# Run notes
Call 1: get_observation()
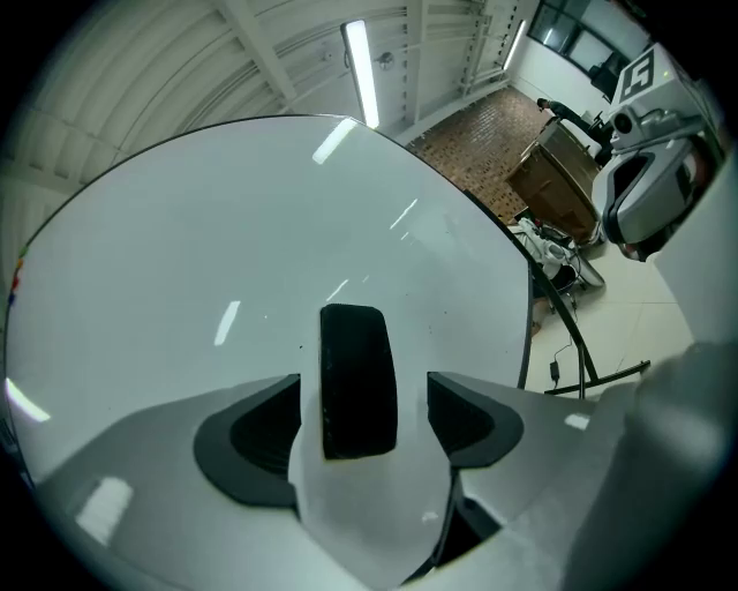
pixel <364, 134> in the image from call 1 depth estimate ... 497 mm
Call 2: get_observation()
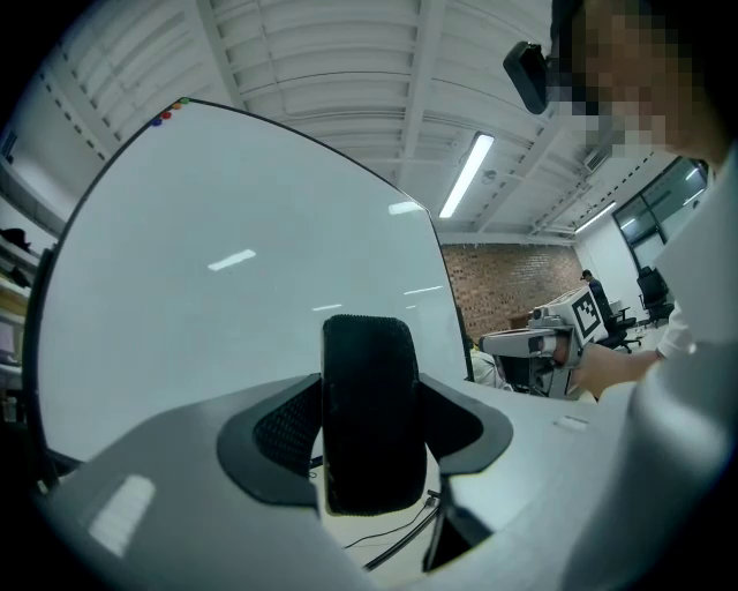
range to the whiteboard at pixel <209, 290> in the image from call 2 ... 228 mm
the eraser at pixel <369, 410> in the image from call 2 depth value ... 89 mm
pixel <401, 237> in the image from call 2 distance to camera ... 666 mm
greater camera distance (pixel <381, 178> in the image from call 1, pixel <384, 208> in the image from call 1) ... Pixel <381, 178> in the image from call 1
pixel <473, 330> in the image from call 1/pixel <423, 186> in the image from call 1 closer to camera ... Pixel <473, 330> in the image from call 1
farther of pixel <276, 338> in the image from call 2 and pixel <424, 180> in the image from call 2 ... Pixel <424, 180> in the image from call 2
